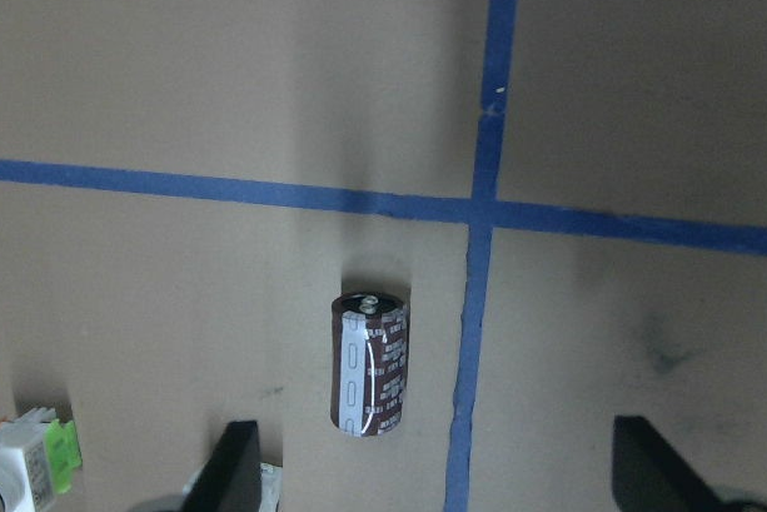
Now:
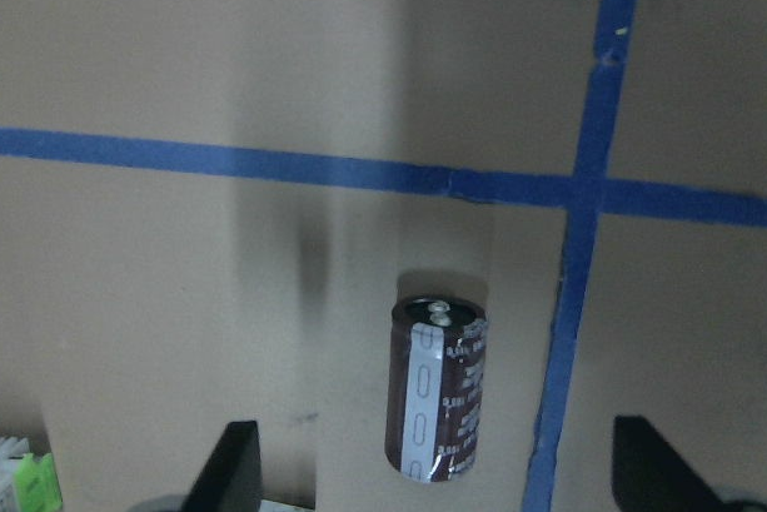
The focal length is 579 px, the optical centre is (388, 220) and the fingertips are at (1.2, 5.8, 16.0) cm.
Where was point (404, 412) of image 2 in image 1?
[340, 380]
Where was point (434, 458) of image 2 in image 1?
[364, 417]
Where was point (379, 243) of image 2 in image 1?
[327, 251]
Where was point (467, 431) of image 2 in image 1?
[389, 396]
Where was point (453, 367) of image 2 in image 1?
[374, 344]
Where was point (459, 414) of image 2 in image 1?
[381, 382]
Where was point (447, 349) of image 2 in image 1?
[369, 331]
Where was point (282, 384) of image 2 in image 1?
[254, 364]
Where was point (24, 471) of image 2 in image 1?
[52, 432]
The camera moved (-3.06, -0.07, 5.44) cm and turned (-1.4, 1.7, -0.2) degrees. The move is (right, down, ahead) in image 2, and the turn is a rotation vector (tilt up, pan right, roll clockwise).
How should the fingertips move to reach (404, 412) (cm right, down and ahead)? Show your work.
Match in image 1: (340, 380)
Lens distortion: small
With the camera's turn undone = (340, 380) rotated by (1.4, -1.7, 0.2) degrees = (322, 365)
Parallax in x = 322 - 404 = -82 px
Pixels from centre = 322 - 388 = -66 px
Depth = (focal length · move right - pixels from centre · move ahead) / parallax = (579 · (-3.06) - (-66) · 5.44) / (-82) = (-1771.74 - (-359.04)) / (-82) = -1412.7 / (-82) = 17.2 cm
Right of the camera = (x - centre x) · depth / focal length = (404 - 388) · 17.2 / 579 = 0.5 cm
Down from the camera = (y - centre y) · depth / focal length = (412 - 220) · 17.2 / 579 = 5.7 cm
From the fingertips = (right, down, depth) - fingertips = (0.5, 5.7, 17.2) - (1.2, 5.8, 16.0) = (-0.7, -0.1, 1.2) cm
Between the fingers? maybe
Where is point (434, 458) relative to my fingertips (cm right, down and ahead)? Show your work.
Match in image 1: (364, 417)
Lens distortion: small
With the camera's turn undone = (364, 417) rotated by (1.4, -1.7, 0.2) degrees = (346, 402)
Parallax in x = 346 - 434 = -88 px
Pixels from centre = 346 - 388 = -42 px
Depth = (focal length · move right - pixels from centre · move ahead) / parallax = (579 · (-3.06) - (-42) · 5.44) / (-88) = (-1771.74 - (-228.48)) / (-88) = -1543.26 / (-88) = 17.5 cm
Right of the camera = (x - centre x) · depth / focal length = (434 - 388) · 17.5 / 579 = 1.4 cm
Down from the camera = (y - centre y) · depth / focal length = (458 - 220) · 17.5 / 579 = 7.2 cm
From the fingertips = (right, down, depth) - fingertips = (1.4, 7.2, 17.5) - (1.2, 5.8, 16.0) = (0.2, 1.4, 1.5) cm
Between the fingers? maybe
